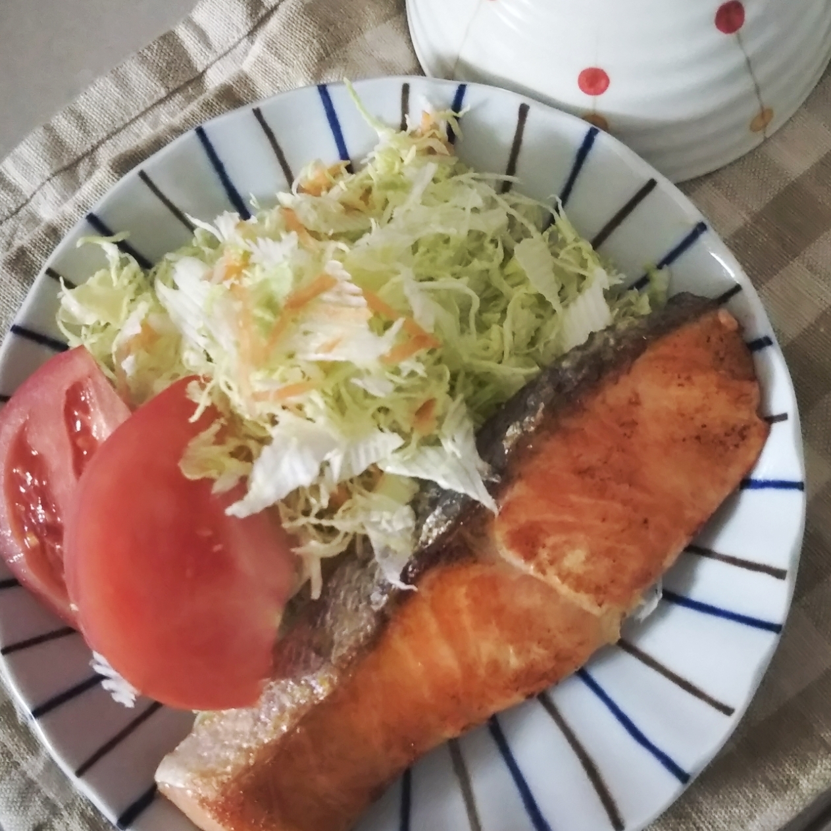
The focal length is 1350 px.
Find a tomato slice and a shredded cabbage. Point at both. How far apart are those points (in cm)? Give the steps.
Tomato slice: pixel (174, 568), depth ≈ 31.3 cm
Shredded cabbage: pixel (353, 335), depth ≈ 31.5 cm
Gap in the image plane ≈ 6.8 cm
Depth gap = 31.5 - 31.3 = 0.2 cm
Straight-line distance = sqrt(gap in the image plane^2 + depth gap^2) = sqrt(6.8^2 + 0.2^2) = 6.8 cm
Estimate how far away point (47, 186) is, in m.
0.40
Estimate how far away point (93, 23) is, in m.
0.44
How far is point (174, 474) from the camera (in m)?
0.32
